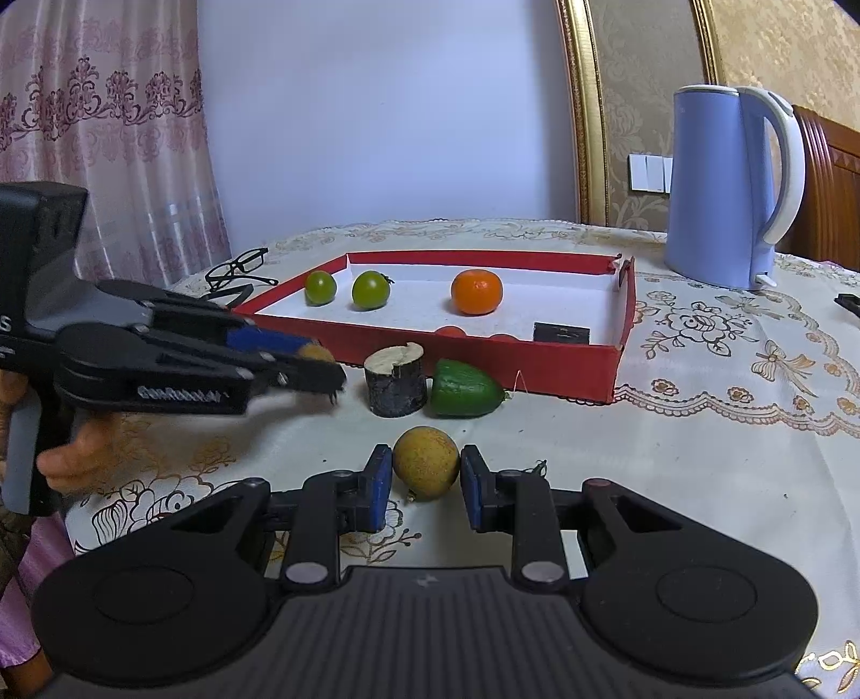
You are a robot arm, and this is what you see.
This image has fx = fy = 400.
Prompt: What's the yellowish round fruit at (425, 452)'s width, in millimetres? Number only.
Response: 24

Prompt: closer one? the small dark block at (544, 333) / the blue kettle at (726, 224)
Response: small dark block

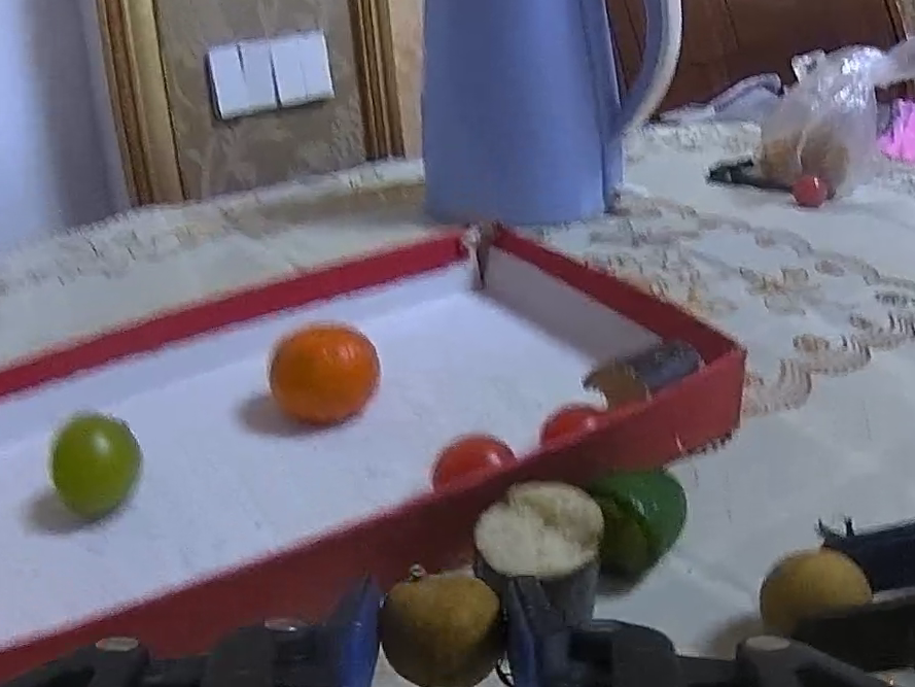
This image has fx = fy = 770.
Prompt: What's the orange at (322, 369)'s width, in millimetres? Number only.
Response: 44

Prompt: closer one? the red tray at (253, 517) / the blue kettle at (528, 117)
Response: red tray

